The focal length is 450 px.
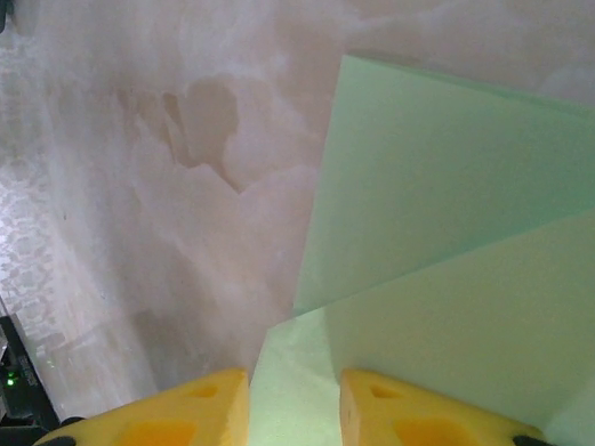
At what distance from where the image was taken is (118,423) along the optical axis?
0.068 m

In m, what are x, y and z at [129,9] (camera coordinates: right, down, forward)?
(-0.055, -0.070, 0.146)

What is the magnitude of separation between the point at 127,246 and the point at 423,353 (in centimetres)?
13.9

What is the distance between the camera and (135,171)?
164 mm

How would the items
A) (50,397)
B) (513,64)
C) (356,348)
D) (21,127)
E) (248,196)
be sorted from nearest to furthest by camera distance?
1. (513,64)
2. (356,348)
3. (248,196)
4. (21,127)
5. (50,397)

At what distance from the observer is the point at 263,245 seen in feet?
0.371

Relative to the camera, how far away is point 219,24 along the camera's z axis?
11.1 centimetres

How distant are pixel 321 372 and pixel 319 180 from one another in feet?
0.137

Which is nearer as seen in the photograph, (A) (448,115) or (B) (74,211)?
(A) (448,115)

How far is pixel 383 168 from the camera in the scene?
80 millimetres

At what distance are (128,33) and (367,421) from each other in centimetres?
14.2

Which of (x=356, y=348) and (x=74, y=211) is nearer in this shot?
(x=356, y=348)

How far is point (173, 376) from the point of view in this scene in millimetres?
171

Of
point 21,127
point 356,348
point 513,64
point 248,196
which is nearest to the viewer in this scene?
point 513,64

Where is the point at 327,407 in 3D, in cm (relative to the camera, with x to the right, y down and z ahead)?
(0.6, 4.1, 9.8)

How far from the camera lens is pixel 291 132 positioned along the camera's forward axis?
0.323 ft

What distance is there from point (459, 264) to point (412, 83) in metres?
0.030

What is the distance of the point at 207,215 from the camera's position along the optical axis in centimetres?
13.1

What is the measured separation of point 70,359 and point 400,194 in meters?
0.289

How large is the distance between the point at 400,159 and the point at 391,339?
3.3 cm

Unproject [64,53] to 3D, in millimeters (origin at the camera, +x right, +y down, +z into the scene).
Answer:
(-106, -77, 201)

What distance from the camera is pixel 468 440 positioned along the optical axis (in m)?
0.066

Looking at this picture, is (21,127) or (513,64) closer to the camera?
(513,64)
